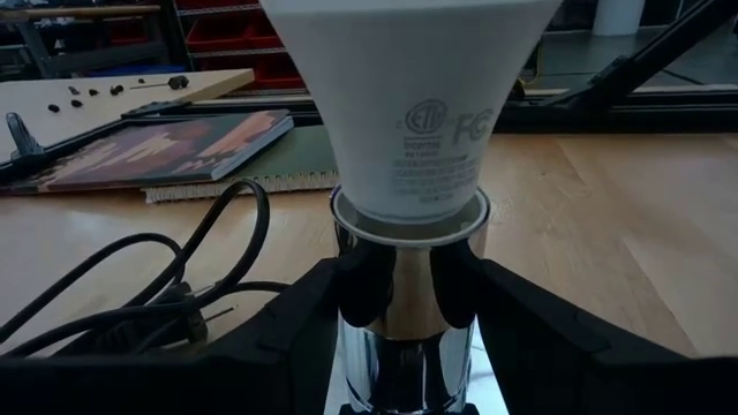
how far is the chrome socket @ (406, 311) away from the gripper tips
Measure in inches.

0.7

